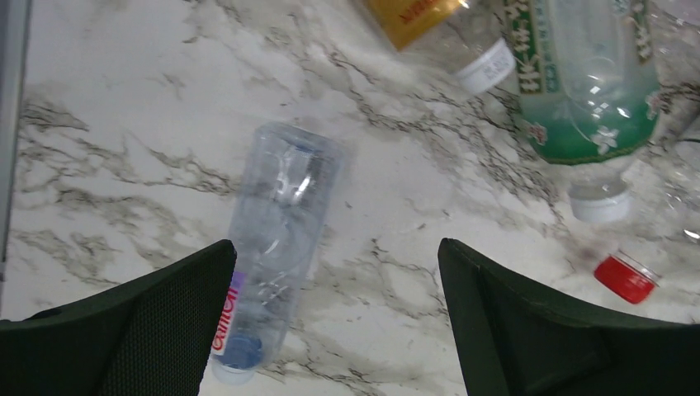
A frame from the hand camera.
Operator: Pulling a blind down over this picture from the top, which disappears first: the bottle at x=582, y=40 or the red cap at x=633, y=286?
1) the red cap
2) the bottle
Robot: 2)
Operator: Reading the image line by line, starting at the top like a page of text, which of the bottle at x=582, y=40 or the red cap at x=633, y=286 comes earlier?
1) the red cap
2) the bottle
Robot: 2)
